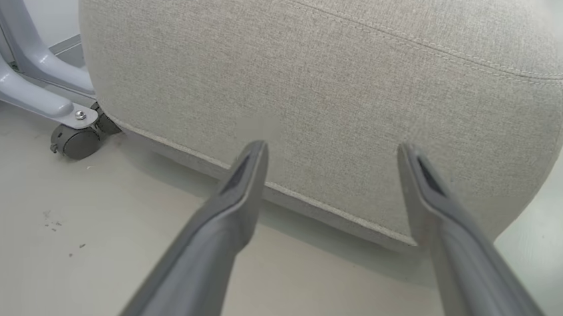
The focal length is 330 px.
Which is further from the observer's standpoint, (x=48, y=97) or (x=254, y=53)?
(x=48, y=97)

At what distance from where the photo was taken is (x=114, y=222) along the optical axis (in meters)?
0.478

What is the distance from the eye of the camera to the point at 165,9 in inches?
12.48

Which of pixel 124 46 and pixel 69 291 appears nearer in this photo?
pixel 124 46

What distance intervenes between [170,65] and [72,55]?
0.452 meters

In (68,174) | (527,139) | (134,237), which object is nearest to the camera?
(527,139)

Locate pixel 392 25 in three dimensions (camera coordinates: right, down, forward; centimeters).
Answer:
(9.4, -11.4, 26.3)

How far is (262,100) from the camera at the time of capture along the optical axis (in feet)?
1.046

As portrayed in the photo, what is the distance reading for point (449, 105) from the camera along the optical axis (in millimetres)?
259

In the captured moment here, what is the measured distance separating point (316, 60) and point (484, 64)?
0.463 feet

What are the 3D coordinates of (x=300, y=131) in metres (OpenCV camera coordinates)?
(0.020, -0.026, 0.323)

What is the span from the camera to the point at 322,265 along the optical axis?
45.8cm

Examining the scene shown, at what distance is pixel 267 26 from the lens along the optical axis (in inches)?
11.31

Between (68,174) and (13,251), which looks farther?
(68,174)

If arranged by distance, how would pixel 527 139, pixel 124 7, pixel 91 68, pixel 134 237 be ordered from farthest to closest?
pixel 134 237 > pixel 91 68 > pixel 124 7 > pixel 527 139

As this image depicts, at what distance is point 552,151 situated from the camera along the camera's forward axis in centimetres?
26.8

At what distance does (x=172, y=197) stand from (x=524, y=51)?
47.6 centimetres

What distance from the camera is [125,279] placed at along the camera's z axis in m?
0.429

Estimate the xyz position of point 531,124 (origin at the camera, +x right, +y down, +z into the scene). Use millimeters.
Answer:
(213, -28, 252)

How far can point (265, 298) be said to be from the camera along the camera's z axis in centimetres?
42.5

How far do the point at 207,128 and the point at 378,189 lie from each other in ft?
0.650

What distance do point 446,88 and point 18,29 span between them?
0.641 metres

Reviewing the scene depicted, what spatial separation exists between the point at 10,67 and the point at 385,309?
68.7 cm
